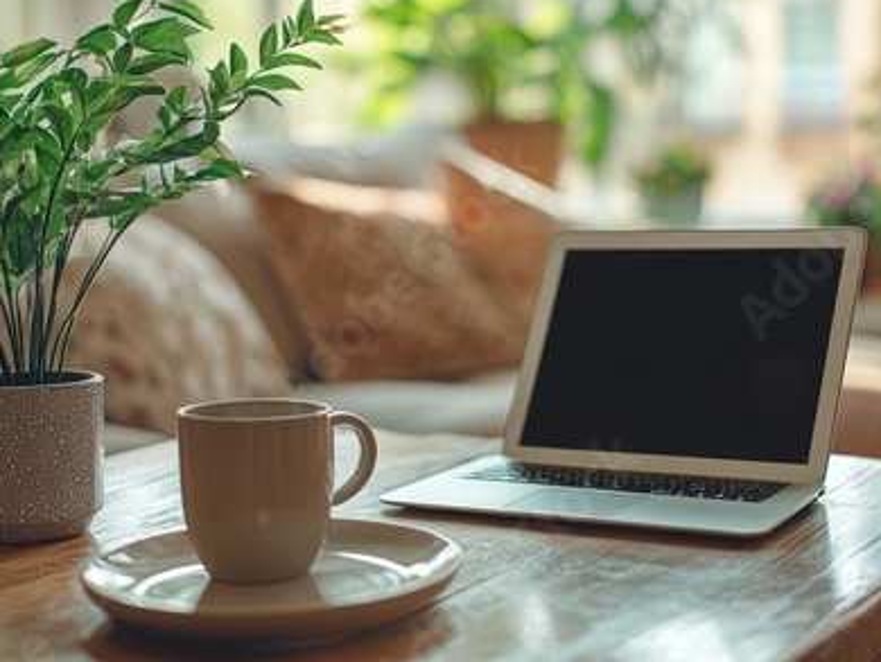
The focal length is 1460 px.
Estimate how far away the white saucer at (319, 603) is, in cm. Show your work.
Edges: (85, 591), (460, 565)
Physical size ≈ 22.2 cm
Size in pixels = √((460 - 85)² + (591 - 565)²) = 376 px
Depth = focal length · physical size / size in pixels = 1460 · 22.2 / 376 = 86.2 cm
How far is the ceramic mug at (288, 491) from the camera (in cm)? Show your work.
Edges: (178, 458), (377, 458)
Physical size ≈ 11.8 cm
Size in pixels = 377 - 178 = 199 px
Depth = focal length · physical size / size in pixels = 1460 · 11.8 / 199 = 86.6 cm
